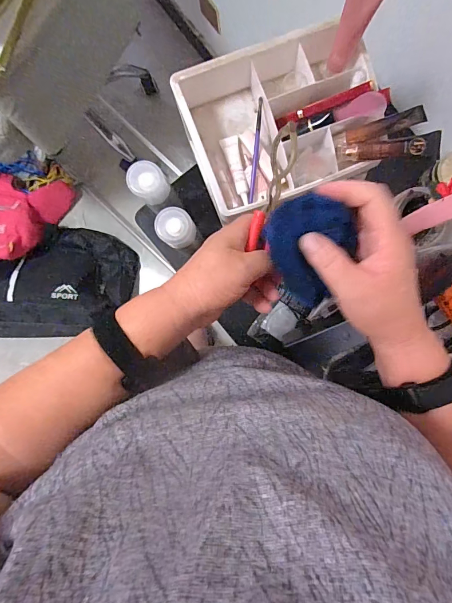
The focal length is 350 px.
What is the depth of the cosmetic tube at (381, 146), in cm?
43.9
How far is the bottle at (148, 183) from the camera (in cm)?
44.6
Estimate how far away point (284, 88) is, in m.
0.41
